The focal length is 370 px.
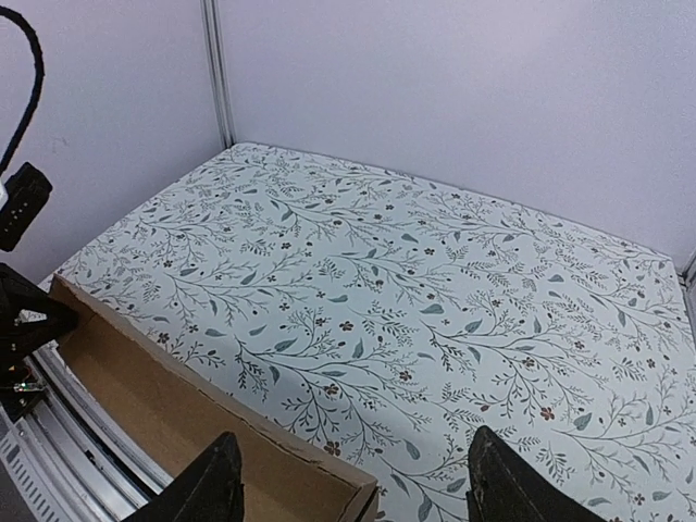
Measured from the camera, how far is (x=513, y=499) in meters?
0.06

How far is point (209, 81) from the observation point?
0.85m

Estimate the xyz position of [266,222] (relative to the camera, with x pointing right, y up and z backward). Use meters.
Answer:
(-0.150, 0.066, -0.665)

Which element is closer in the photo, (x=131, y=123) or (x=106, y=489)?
(x=106, y=489)

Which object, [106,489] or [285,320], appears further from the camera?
[285,320]

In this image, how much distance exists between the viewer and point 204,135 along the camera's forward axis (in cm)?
91.0

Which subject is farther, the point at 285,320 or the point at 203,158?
the point at 203,158

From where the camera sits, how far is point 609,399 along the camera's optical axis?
14.49 inches

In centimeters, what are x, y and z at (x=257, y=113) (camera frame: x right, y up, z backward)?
(-23.9, 37.6, -89.4)

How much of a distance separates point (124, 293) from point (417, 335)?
1.508ft

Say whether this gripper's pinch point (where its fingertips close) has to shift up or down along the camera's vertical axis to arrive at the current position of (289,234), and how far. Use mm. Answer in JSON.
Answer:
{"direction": "up", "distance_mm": 94}

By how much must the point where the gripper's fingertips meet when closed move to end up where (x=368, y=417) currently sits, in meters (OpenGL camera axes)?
(0.019, -0.122, -0.289)

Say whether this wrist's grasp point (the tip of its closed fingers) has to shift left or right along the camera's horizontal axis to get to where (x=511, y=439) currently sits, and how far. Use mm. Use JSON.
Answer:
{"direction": "right", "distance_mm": 178}

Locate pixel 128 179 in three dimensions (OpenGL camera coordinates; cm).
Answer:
(-50.8, 18.1, -74.0)

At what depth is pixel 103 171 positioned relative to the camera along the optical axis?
0.67m

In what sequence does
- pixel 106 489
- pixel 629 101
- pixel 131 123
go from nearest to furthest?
pixel 106 489 < pixel 629 101 < pixel 131 123

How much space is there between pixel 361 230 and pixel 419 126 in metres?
0.26

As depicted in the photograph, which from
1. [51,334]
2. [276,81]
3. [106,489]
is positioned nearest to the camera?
[51,334]

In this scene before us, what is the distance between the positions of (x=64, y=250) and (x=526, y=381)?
0.87 m

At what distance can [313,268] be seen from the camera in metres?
0.57

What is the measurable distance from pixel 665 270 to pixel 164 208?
103.2 centimetres

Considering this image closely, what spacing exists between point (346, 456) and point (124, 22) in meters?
0.88

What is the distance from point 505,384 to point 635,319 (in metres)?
0.28

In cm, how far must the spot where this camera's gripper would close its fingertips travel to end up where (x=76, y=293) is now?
24.7

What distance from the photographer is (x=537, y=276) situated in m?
0.54

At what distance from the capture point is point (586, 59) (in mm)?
477

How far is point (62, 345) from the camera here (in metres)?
0.23
